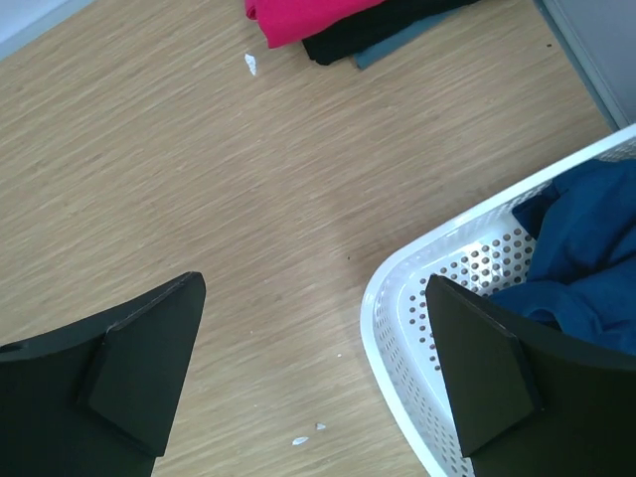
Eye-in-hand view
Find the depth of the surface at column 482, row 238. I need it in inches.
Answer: Around 15.5in.
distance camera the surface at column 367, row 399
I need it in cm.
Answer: Depth: 41.2cm.
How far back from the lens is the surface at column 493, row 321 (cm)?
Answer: 9.6cm from the camera.
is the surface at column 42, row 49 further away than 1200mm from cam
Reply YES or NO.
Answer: NO
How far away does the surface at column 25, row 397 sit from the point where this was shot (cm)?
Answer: Roughly 6.1cm from the viewpoint.
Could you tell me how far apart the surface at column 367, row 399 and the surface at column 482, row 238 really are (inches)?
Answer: About 8.1in apart.
